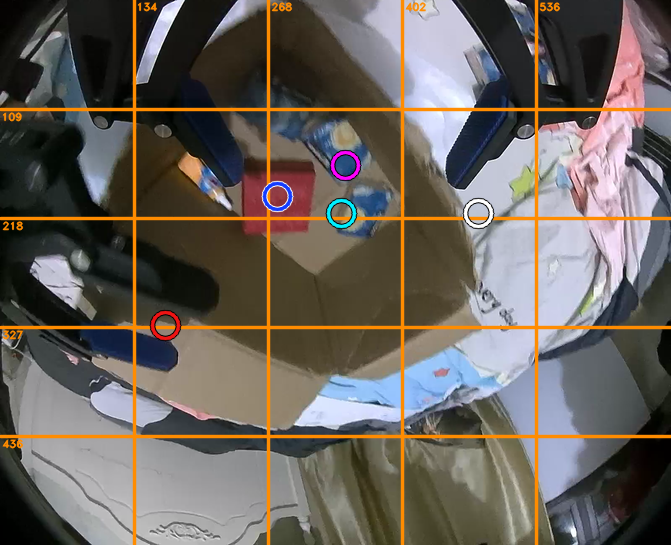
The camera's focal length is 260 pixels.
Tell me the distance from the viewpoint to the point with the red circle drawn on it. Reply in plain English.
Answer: The camera is separated from the point with the red circle drawn on it by 13.5 cm.
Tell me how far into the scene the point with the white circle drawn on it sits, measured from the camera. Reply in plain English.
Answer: The estimated depth of the point with the white circle drawn on it from the camera is 34.8 cm.
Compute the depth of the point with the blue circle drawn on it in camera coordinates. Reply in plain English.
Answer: In this image, the depth of the point with the blue circle drawn on it is roughly 23.4 cm.
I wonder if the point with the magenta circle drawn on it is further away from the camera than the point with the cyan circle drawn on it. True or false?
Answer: false
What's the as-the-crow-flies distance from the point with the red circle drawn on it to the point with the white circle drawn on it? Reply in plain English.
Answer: From the point with the red circle drawn on it to the point with the white circle drawn on it it is 40.0 cm.
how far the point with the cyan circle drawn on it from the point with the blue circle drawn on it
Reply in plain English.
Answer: The distance of the point with the cyan circle drawn on it from the point with the blue circle drawn on it is about 7.9 cm.
